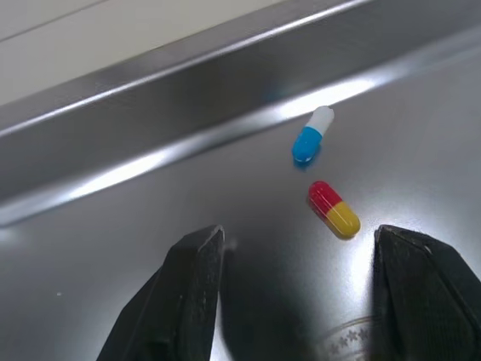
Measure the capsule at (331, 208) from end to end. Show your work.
Actual size ≈ 2.1 cm
Opposite edges: (311, 186), (355, 234)
Apparent size = √((355 − 311)² + (234 − 186)²) = 65 px
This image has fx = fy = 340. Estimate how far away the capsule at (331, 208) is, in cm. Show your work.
Distance from the camera = focal length × actual size ÷ apparent size = 340 × 2.1 ÷ 65 = 11.0 cm
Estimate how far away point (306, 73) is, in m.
0.116
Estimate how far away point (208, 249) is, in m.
0.093
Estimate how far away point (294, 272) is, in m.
0.104
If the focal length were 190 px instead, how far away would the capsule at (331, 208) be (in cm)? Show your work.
Distance from the camera = focal length × actual size ÷ apparent size = 190 × 2.1 ÷ 65 = 6.1 cm
